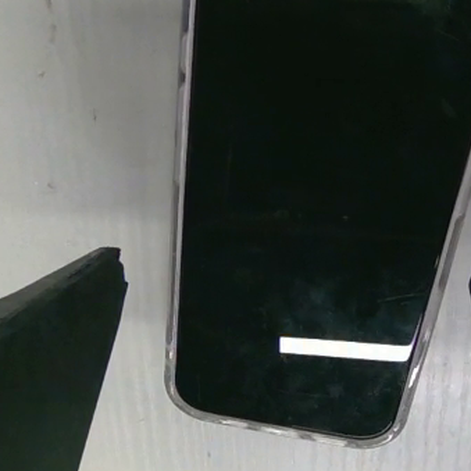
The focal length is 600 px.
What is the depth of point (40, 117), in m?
0.169
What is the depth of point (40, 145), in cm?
17.2
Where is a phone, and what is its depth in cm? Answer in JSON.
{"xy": [353, 7], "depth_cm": 14.1}
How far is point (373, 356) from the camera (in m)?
0.180
